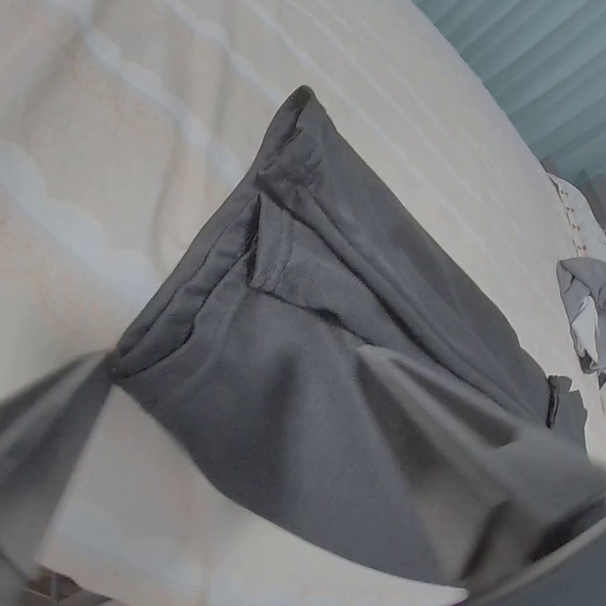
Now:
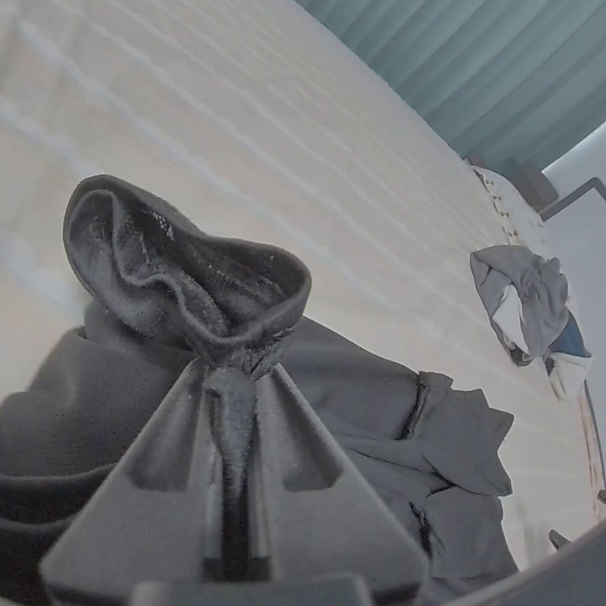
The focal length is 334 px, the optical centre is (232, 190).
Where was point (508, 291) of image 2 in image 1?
[586, 302]
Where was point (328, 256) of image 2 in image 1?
[482, 245]
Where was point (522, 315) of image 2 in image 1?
[597, 326]
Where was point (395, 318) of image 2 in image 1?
[522, 312]
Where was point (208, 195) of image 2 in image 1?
[410, 182]
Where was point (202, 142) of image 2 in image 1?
[392, 128]
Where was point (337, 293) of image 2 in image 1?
[492, 283]
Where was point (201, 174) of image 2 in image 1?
[400, 161]
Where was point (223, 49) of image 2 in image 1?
[374, 34]
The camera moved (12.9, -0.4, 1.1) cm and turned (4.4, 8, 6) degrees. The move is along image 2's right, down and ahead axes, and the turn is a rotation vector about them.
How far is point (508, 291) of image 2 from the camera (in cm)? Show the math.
Same point in image 1: (586, 302)
Lens distortion: too large to triangulate
Depth ≈ 48.3 cm
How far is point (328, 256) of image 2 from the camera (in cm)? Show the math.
Same point in image 1: (482, 245)
Lens distortion: too large to triangulate
Depth ≈ 30.6 cm
